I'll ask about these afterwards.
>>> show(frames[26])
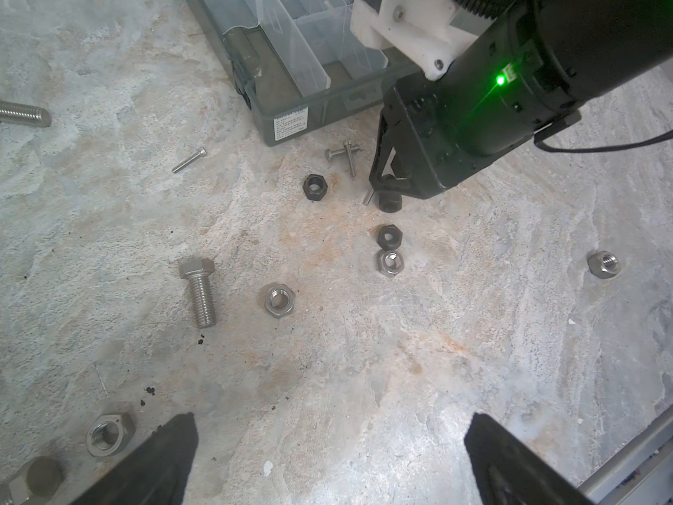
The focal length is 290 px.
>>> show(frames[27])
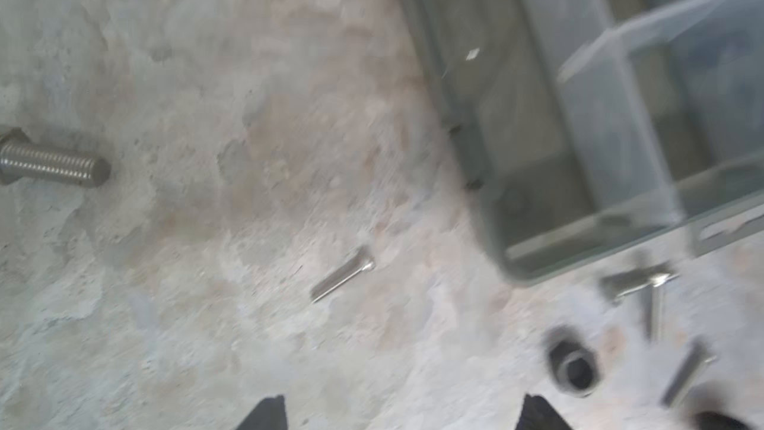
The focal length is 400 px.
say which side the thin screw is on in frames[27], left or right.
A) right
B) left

A

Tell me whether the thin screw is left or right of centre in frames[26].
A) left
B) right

A

